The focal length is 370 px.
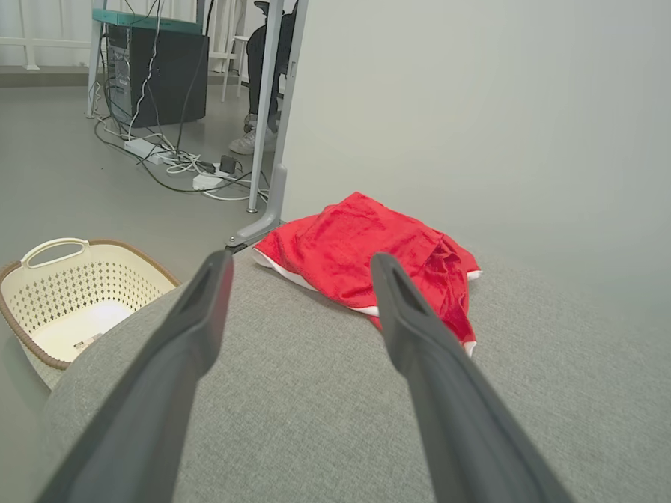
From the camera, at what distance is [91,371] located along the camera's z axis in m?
0.24

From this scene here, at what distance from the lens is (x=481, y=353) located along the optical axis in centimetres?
32.4

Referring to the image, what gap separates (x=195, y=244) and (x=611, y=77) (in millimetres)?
1106

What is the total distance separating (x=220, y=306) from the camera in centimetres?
8.6

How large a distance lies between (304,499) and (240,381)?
0.288ft

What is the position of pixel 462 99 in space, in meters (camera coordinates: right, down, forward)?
(0.260, -0.314, 0.753)

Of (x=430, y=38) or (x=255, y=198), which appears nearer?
(x=430, y=38)

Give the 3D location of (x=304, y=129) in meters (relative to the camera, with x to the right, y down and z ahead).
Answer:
(-0.083, -0.329, 0.973)

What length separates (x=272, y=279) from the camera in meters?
0.37

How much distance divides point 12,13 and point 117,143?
4.720 ft

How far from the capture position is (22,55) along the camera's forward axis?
7.427ft

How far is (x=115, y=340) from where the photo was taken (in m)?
0.27

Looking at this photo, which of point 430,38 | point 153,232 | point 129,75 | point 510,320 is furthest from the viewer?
point 129,75

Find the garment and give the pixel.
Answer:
(366, 253)

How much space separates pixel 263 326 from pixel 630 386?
0.32 metres

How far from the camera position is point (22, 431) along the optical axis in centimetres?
61.5

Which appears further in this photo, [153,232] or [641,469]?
[153,232]

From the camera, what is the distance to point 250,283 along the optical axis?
1.183 ft
